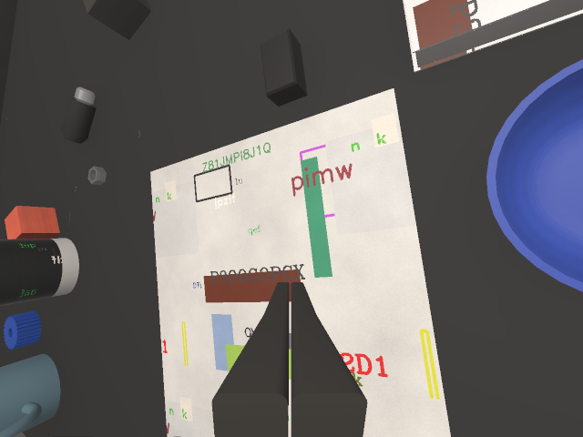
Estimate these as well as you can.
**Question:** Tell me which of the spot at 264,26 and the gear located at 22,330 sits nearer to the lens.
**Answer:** the spot at 264,26

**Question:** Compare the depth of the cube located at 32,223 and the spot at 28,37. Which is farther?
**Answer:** the spot at 28,37

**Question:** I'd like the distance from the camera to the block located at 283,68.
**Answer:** roughly 16.3 centimetres

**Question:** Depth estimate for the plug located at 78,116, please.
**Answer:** roughly 27.3 centimetres

